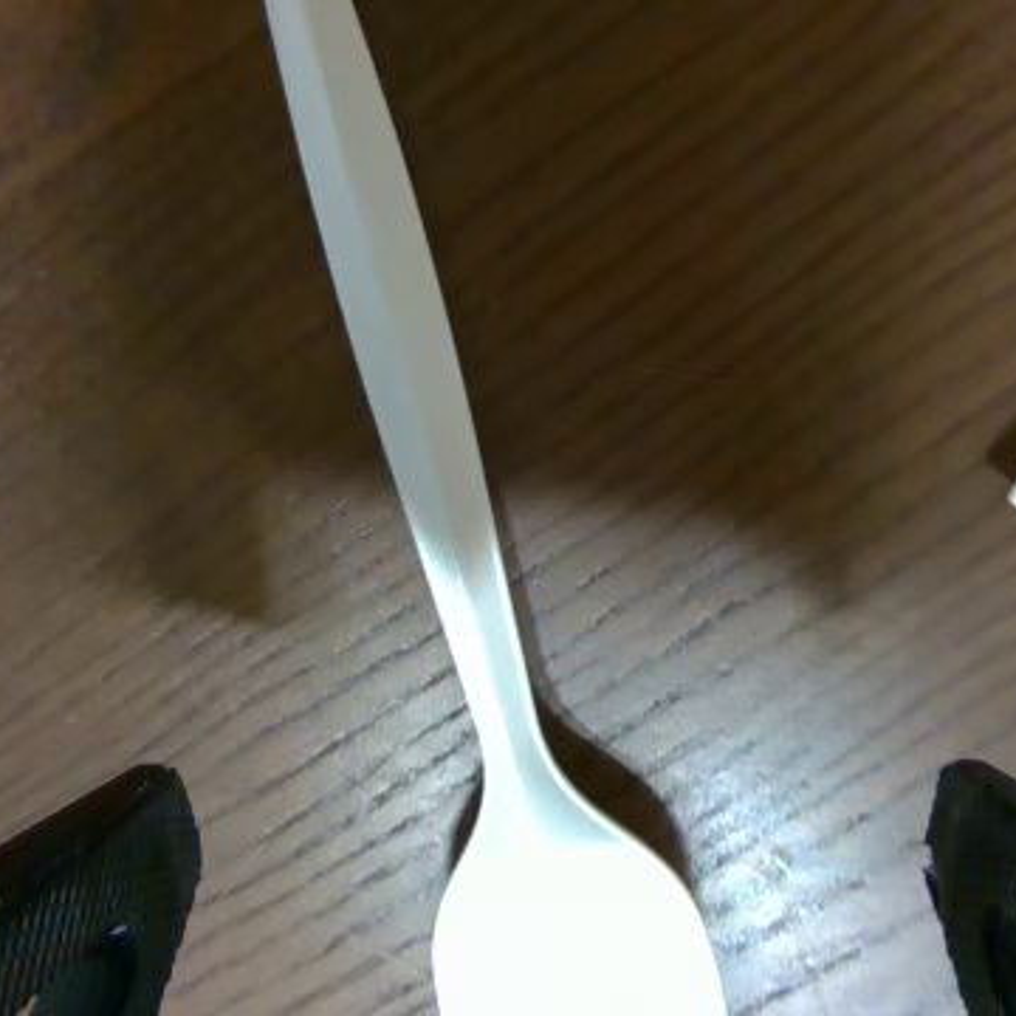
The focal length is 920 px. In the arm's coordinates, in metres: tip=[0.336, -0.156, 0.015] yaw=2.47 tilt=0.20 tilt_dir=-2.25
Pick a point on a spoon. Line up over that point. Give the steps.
Spoon: at (568, 927)
Spot straight below the gripper: (544, 738)
Error right in the image ≈ 0.003 m
Error up in the image ≈ -0.027 m
Image right, in the arm's axes = (cos(yaw), sin(yaw)) = (cos(2.47), sin(2.47)) = (-0.783, 0.622)
Image up, in the arm's axes = (-sin(yaw), cos(yaw)) = (-0.622, -0.783)
Move = error right × image right + error up × image up = 0.003 × (-0.783, 0.622) + (-0.027) × (-0.622, -0.783) = (0.014, 0.023) m
Target = tip + move = (0.336, -0.156) + (0.014, 0.023) = (0.350, -0.133) m
Length of the move = √(0.014² + 0.023²) = 0.027 m
Lined up already (within 0.02 m)? 0.027 ≥ 0.02, so no
